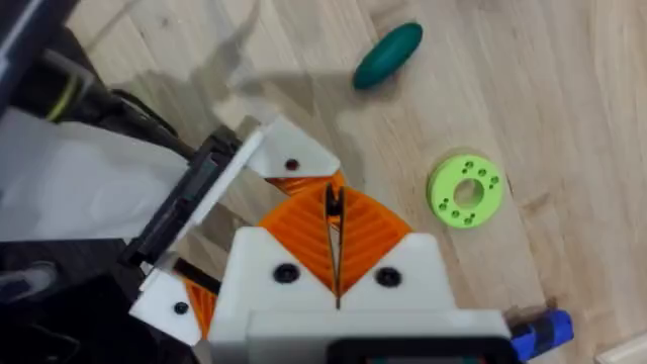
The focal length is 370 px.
How big is the dark green vegetable along its longest side?
about 3.6 inches
What width must the gripper clear to close on the dark green vegetable?
about 1.4 inches
Please report the distance between the lens and the dark green vegetable.
about 14.9 inches
